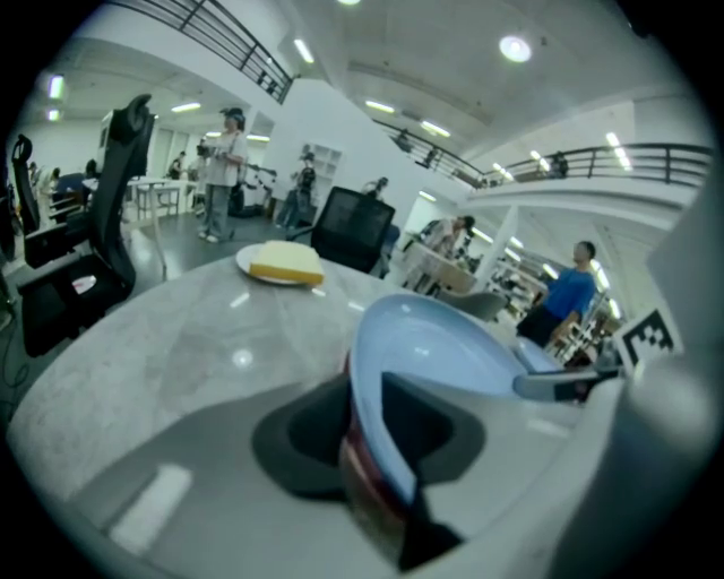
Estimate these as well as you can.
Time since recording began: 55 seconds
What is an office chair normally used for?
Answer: It is normally used for sitting on while working at a desk or table.
Which sits further from the lens, the surface at (256, 325) or the surface at (215, 337)?
Answer: surface at (256, 325)
How much distance separates the camera from the surface at (446, 153), in mm? Leave out the unit.
Answer: 3976
Where along the depth axis is the surface at (466, 173), counting from the camera, in mm? Leave out the unit.
Answer: 4263
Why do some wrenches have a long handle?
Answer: A longer handle gives more leverage, so it takes less force to turn a tight bolt.
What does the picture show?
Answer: A gripper's fisheye view shows a light blue dish-like object above a pale tabletop, with a yellow-topped item on a plate, office chairs and several people in a large white room.
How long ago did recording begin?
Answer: Recording began 55 seconds ago.
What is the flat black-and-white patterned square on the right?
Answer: It is a printed square marker, like those used for visual tracking.
distance from camera to the blue plate at (441, 351), in mm? Leave out the unit.
Answer: 159
